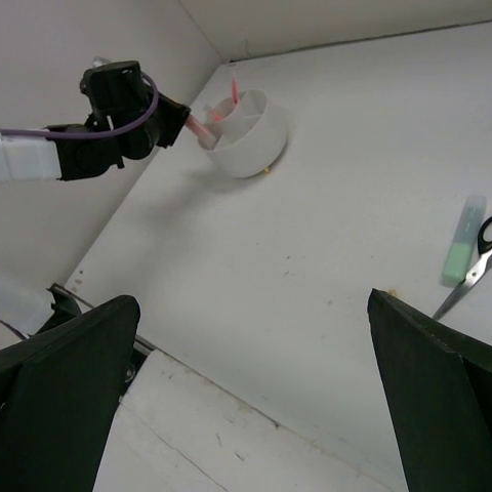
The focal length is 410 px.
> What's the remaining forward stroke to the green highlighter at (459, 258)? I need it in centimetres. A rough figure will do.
20
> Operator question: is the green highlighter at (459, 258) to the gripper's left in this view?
no
